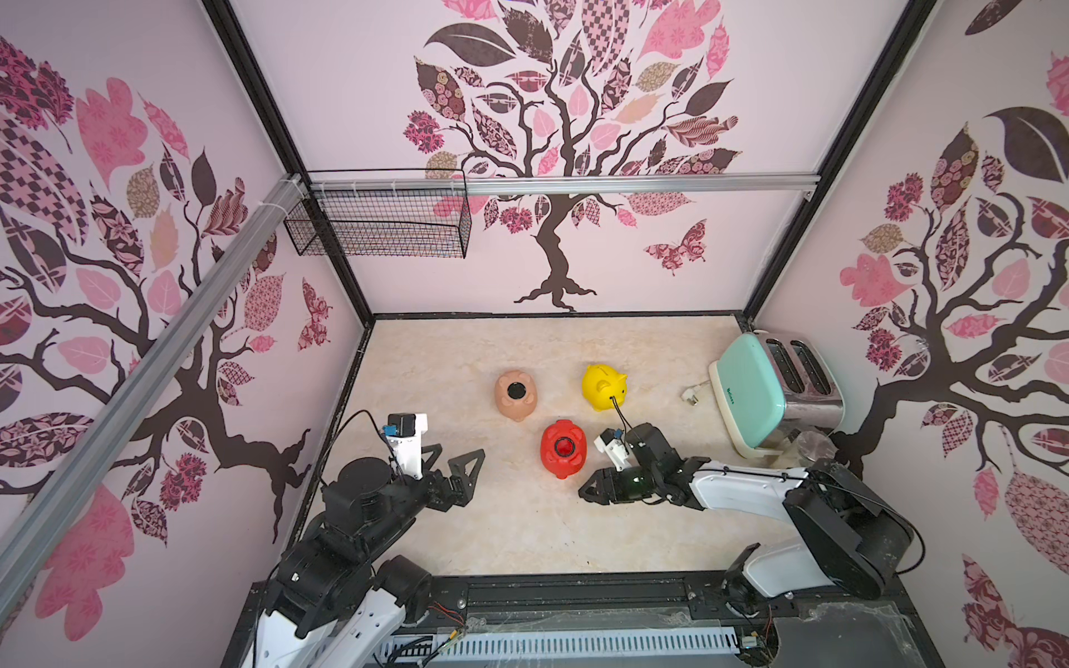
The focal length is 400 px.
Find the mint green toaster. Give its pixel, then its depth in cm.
(771, 389), 85.1 cm
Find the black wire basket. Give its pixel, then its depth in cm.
(338, 225), 122.7 cm
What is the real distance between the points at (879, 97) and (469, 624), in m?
1.277
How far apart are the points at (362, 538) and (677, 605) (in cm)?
59.7
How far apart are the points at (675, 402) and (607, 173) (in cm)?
59.0
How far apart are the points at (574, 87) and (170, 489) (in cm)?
98.7
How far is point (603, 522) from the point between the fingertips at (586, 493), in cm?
7.2
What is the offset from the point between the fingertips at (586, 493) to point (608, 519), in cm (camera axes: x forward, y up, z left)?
0.5, -5.6, -4.9
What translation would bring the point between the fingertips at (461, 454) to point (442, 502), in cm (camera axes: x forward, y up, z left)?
-9.9, -4.3, 0.6
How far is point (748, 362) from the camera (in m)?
0.910
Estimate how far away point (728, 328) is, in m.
1.217
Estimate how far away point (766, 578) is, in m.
0.612
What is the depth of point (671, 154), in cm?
92.1
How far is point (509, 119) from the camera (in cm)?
84.8
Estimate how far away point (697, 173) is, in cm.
96.1
